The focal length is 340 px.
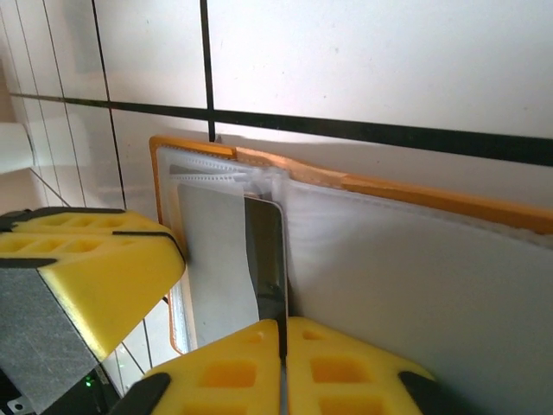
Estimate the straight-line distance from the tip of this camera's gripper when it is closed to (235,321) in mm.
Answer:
30

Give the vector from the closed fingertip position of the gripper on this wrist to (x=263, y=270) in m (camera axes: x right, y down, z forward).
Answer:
(-0.006, -0.017, 0.007)

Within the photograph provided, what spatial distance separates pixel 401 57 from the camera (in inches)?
2.41

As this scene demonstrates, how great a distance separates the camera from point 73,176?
0.943 ft

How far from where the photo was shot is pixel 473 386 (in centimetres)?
6.4

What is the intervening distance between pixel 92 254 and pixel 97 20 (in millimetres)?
126

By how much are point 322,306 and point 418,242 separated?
0.032 m

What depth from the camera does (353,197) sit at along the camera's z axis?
0.242ft

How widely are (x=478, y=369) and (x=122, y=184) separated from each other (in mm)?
189

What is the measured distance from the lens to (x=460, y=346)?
2.53 inches

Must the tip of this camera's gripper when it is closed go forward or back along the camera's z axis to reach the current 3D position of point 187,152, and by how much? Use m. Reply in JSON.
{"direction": "forward", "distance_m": 0.028}

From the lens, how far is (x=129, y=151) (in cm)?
17.5

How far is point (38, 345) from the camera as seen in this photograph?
10.4 cm

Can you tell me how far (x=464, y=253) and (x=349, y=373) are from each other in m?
0.034

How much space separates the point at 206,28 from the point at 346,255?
0.078 m

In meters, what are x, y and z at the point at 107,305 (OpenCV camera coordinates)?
(-0.053, 0.030, 0.106)

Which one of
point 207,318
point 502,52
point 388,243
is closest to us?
point 502,52

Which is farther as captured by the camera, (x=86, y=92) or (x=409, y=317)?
(x=86, y=92)

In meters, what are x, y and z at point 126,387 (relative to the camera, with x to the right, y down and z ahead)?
(-0.146, 0.172, 0.330)

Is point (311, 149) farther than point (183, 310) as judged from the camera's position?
No

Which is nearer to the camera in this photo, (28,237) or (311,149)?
(311,149)

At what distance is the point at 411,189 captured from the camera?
0.213 feet

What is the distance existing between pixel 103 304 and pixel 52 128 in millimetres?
268

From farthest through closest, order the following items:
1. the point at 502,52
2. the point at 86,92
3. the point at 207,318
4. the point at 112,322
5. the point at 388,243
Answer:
the point at 86,92 → the point at 207,318 → the point at 112,322 → the point at 388,243 → the point at 502,52

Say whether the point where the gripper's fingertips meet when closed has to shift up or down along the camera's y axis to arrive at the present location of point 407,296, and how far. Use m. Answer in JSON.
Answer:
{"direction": "up", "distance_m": 0.017}

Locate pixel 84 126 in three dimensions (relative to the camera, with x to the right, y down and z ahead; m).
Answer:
(-0.128, -0.056, 0.226)

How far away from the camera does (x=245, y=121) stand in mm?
98
